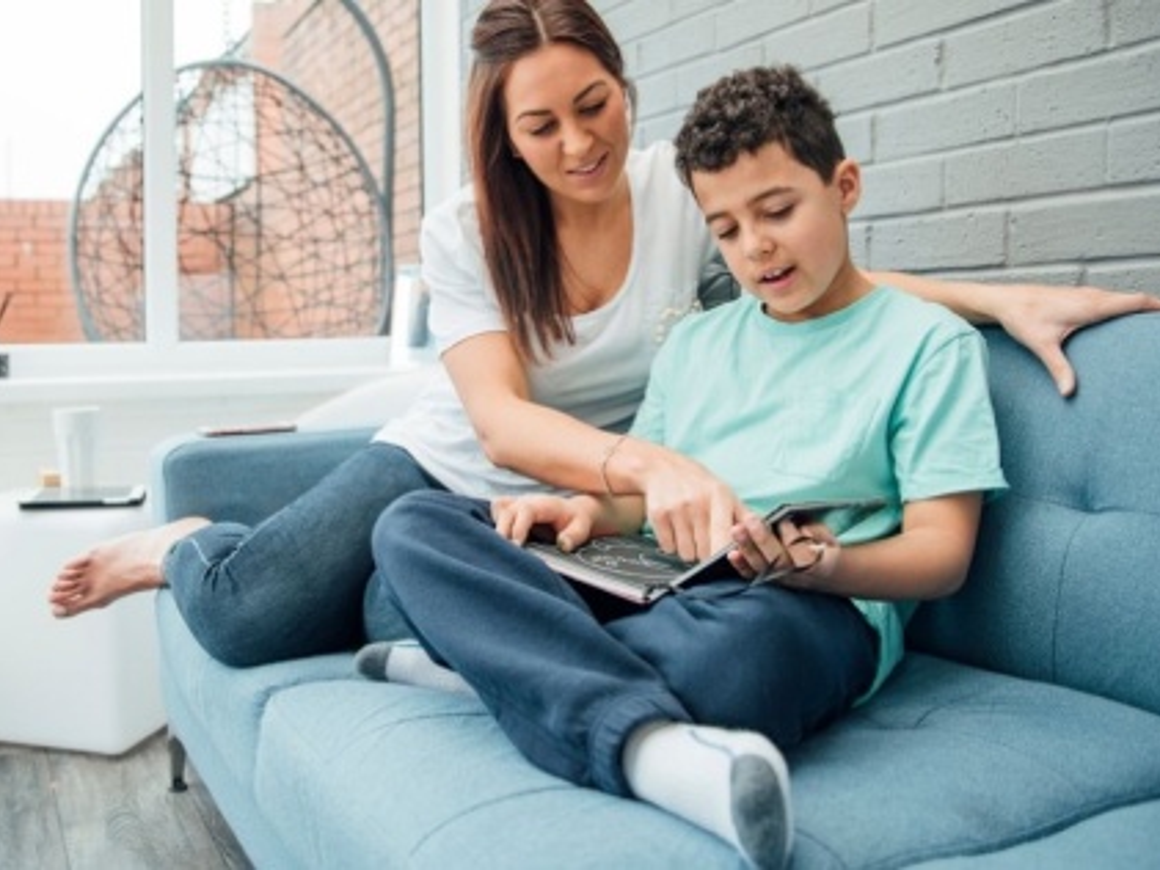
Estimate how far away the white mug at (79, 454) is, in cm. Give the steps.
Edge pixels: (76, 406), (76, 491)
Real size: about 17.2 cm
Apparent size = 491 - 406 = 85 px
Focal length: about 1250 px
Distance from the camera = focal length * real size / apparent size = 1250 * 17.2 / 85 = 252.9 cm
